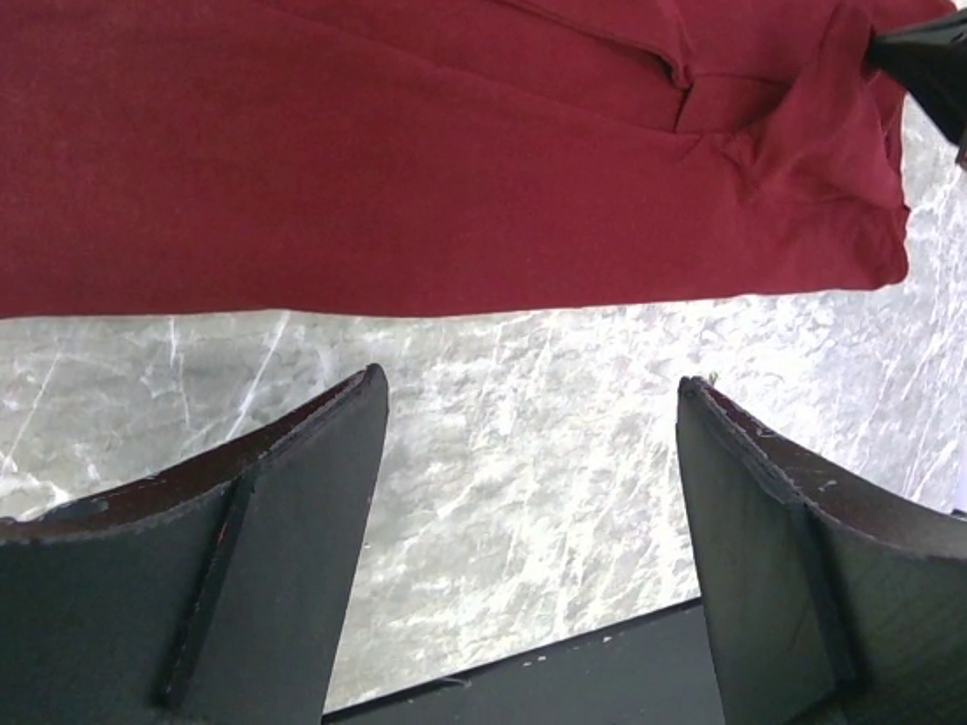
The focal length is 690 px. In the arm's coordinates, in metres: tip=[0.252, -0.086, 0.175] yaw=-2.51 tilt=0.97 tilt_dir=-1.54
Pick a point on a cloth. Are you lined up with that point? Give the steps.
Cloth: pixel (339, 97)
Spot straight below the gripper: (287, 307)
Offset right in the picture: about 0.023 m
Offset up in the picture: about 0.084 m
Picture right, in the arm's axes = (cos(yaw), sin(yaw)) = (cos(-2.51), sin(-2.51)) = (-0.807, -0.590)
Picture up, in the arm's axes = (-sin(yaw), cos(yaw)) = (0.590, -0.807)
Move = offset right * picture right + offset up * picture up = 0.023 * (-0.807, -0.590) + 0.084 * (0.590, -0.807) = (0.031, -0.081) m
New position = tip + move = (0.252, -0.086) + (0.031, -0.081) = (0.283, -0.167) m
Distance to move = sqrt(0.031^2 + (-0.081)^2) = 0.087 m
Lined up (within 0.02 m)? 0.087 >= 0.02, so no
